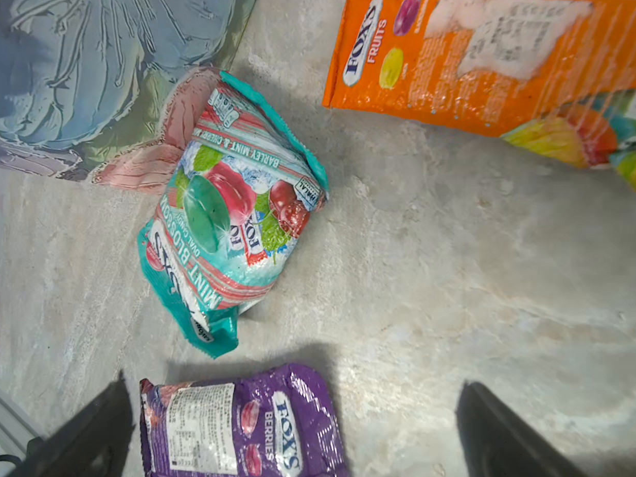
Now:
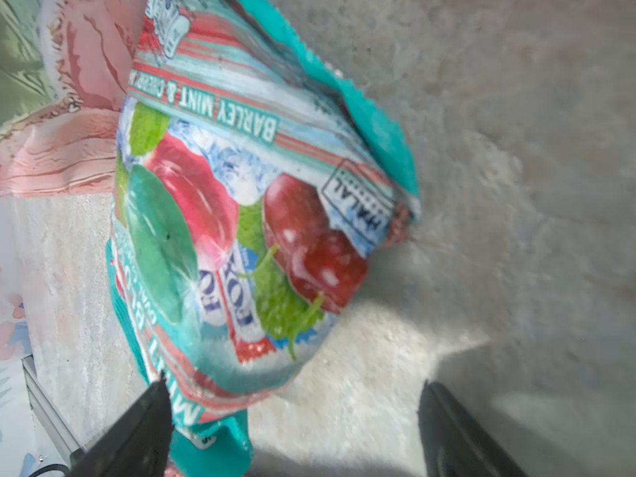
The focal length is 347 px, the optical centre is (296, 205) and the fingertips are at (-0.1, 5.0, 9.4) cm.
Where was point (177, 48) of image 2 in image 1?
[231, 124]
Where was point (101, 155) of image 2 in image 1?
[160, 171]
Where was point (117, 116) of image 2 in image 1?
[179, 150]
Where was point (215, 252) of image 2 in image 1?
[241, 216]
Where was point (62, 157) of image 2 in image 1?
[144, 168]
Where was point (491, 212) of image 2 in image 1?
[359, 208]
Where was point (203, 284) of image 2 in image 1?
[232, 232]
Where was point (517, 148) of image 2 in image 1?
[368, 183]
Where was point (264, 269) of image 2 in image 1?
[267, 219]
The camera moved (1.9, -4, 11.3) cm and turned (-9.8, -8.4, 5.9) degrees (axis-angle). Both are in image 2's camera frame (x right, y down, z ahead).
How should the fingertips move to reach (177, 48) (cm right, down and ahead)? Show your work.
In image 1: (231, 124)
Lens distortion: small
With the camera's turn undone = (231, 124) rotated by (9.8, 8.4, -5.9) degrees = (269, 65)
Shift in x = 269 - 177 = 92 px
Pixels from centre = 269 - 296 = -27 px
Depth = (focal length × move right - pixels from centre × move ahead) / shift = (347 × 1.9 - (-27) × 11.3) / 92 = (659.3 - (-305.1)) / 92 = 964.4 / 92 = 10.5 cm
Right of the camera ≈ -3.6 cm
Down from the camera ≈ -4.4 cm
Offset = (right, down, depth) - fingertips = (-3.6, -4.4, 10.5) - (-0.1, 5.0, 9.4) = (-3.5, -9.4, 1.1) cm
Would the fingertips close on that exact spot? no
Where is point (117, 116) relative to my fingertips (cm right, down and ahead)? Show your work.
In image 1: (179, 150)
Lens distortion: small
With the camera's turn undone = (179, 150) rotated by (9.8, 8.4, -5.9) degrees = (222, 100)
Shift in x = 222 - 117 = 105 px
Pixels from centre = 222 - 296 = -74 px
Depth = (focal length × move right - pixels from centre × move ahead) / shift = (347 × 1.9 - (-74) × 11.3) / 105 = (659.3 - (-836.2)) / 105 = 1495.5 / 105 = 14.2 cm
Right of the camera ≈ -7.3 cm
Down from the camera ≈ -3.5 cm
Offset = (right, down, depth) - fingertips = (-7.3, -3.5, 14.2) - (-0.1, 5.0, 9.4) = (-7.2, -8.5, 4.8) cm
Would the fingertips close on that exact spot? no
